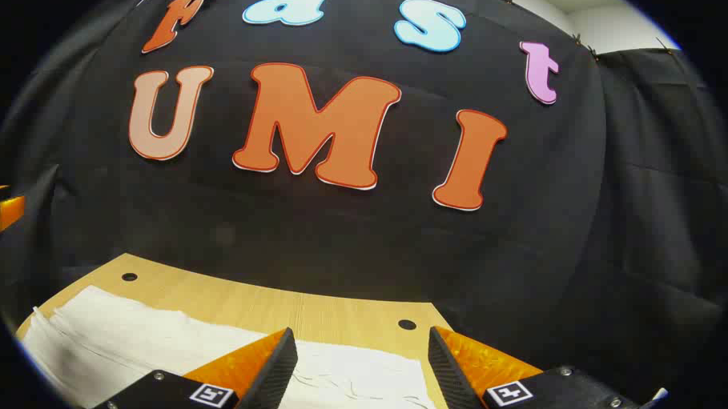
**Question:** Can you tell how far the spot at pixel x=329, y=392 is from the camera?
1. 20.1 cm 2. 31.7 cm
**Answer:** 2.

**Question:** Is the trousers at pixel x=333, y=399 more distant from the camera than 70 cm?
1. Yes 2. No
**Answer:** 2.

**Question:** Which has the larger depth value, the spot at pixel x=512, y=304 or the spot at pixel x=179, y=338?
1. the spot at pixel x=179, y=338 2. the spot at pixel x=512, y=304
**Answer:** 2.

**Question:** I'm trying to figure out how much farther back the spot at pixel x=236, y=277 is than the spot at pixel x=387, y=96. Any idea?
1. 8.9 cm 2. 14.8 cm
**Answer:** 1.

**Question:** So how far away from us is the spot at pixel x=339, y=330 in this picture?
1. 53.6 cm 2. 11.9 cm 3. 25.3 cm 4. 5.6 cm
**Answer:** 1.

